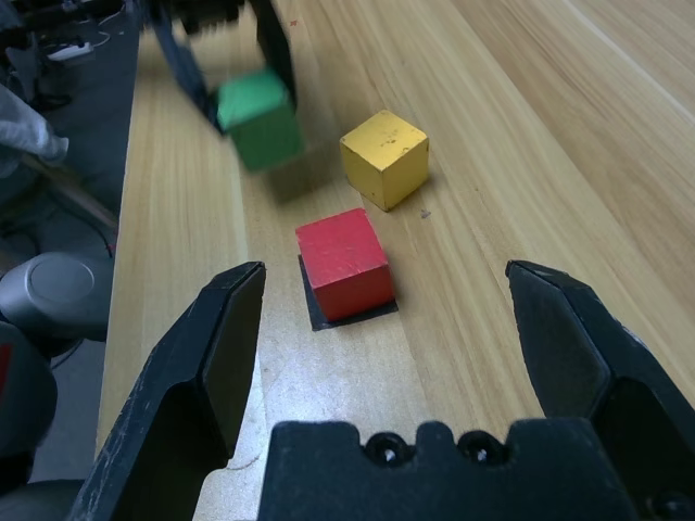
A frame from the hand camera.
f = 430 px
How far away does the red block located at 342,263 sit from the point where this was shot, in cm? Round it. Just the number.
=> 21
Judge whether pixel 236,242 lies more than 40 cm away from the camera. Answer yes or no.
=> No
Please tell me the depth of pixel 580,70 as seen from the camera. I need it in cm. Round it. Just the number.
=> 32
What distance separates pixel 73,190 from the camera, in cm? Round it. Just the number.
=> 133
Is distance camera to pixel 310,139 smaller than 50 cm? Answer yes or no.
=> Yes
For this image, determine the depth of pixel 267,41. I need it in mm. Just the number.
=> 254
